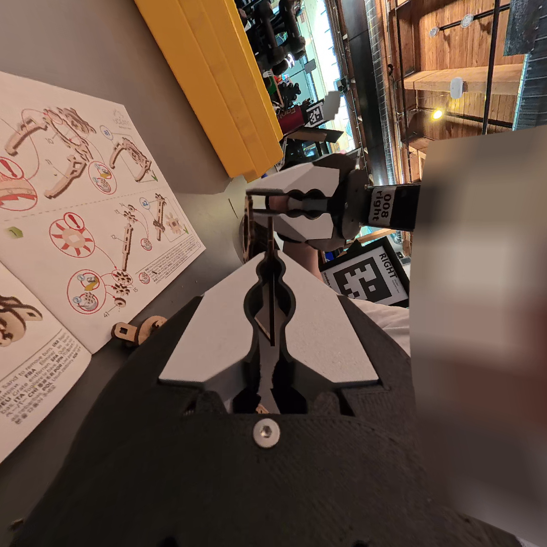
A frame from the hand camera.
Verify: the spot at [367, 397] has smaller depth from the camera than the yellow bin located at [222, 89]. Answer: Yep.
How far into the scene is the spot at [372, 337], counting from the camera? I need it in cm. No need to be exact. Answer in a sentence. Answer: The spot at [372, 337] sits 8 centimeters from the camera.
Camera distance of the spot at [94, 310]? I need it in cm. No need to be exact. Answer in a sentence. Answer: The spot at [94, 310] lies at roughly 12 centimeters from the camera.
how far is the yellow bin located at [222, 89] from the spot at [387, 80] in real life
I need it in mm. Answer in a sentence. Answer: In the real scene, the spot at [387, 80] and the yellow bin located at [222, 89] are separated by 6265 millimeters, point to point.
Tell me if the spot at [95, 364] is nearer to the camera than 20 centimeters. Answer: Yep.
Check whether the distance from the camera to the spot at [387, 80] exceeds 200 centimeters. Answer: Yep.
